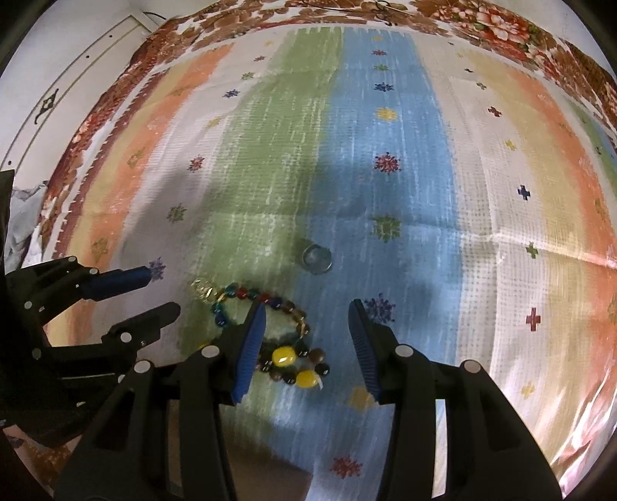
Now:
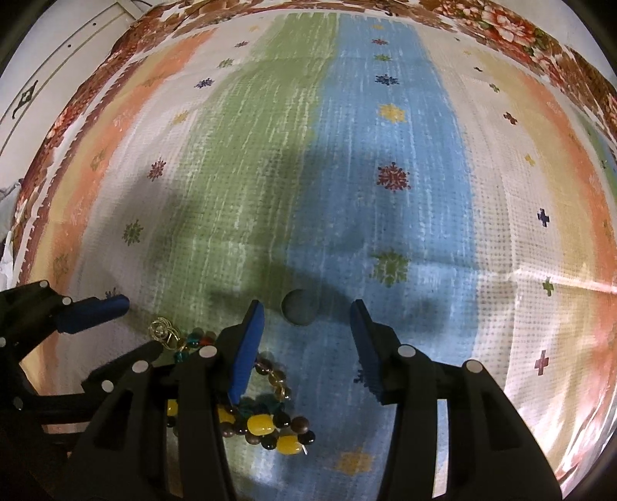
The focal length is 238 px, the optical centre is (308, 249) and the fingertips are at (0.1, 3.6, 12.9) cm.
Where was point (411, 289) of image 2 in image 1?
[404, 244]
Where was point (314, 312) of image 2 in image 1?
[328, 263]
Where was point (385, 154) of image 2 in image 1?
[380, 146]
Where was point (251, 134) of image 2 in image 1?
[276, 135]
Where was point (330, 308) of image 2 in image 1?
[341, 260]
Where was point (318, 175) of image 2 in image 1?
[329, 164]
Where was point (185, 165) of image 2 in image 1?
[222, 159]
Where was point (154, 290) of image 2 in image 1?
[197, 256]
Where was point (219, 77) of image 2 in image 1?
[243, 88]
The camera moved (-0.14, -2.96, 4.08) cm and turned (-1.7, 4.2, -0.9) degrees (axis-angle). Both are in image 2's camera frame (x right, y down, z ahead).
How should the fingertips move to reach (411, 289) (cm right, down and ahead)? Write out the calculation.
In image 1: (404, 244)
Lens distortion: small
Corrected for the turn = (404, 244) rotated by (1.7, -4.2, 0.9) degrees = (384, 238)
Disparity in y = 238 - 289 = -51 px
Pixels from centre = 238 - 249 = -11 px
Depth = (focal length · move down - pixels from centre · move ahead) / disparity = (238 · (-2.96) - (-11) · 4.08) / (-51) = (-704.48 - (-44.88)) / (-51) = -659.6 / (-51) = 12.9 cm
Right of the camera ≈ 6.1 cm
Down from the camera ≈ 2.3 cm
From the fingertips = (right, down, depth) - fingertips = (6.1, 2.3, 12.9) - (0.1, 3.6, 12.9) = (6.0, -1.3, 0.0) cm
If I closed now, would that point be between the fingertips? no
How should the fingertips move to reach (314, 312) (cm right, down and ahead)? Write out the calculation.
In image 1: (328, 263)
Lens distortion: small
Corrected for the turn = (328, 263) rotated by (1.7, -4.2, 0.9) degrees = (310, 256)
Disparity in y = 256 - 312 = -56 px
Pixels from centre = 256 - 249 = 7 px
Depth = (focal length · move down - pixels from centre · move ahead) / disparity = (238 · (-2.96) - 7 · 4.08) / (-56) = (-704.48 - 28.56) / (-56) = -733.04 / (-56) = 13.1 cm
Right of the camera = (x - centre x) · depth / focal length = (314 - 308) · 13.1 / 238 = 0.3 cm
Down from the camera = (y - centre y) · depth / focal length = (312 - 249) · 13.1 / 238 = 3.5 cm
From the fingertips = (right, down, depth) - fingertips = (0.3, 3.5, 13.1) - (0.1, 3.6, 12.9) = (0.2, -0.1, 0.2) cm
If I closed now, would that point be between the fingertips? yes
